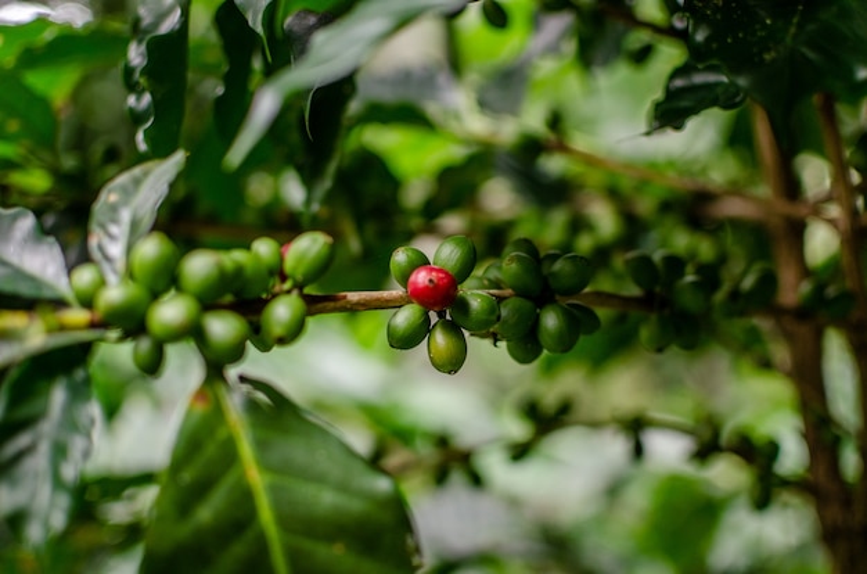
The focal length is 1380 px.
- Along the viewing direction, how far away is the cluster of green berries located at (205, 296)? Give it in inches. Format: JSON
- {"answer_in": 13.9}
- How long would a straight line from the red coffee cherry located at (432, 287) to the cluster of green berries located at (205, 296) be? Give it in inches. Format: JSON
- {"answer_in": 2.3}
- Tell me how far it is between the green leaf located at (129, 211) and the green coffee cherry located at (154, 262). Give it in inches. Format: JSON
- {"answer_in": 1.3}
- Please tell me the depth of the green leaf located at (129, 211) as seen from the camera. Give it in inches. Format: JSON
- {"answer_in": 15.1}
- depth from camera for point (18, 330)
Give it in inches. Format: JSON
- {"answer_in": 15.3}
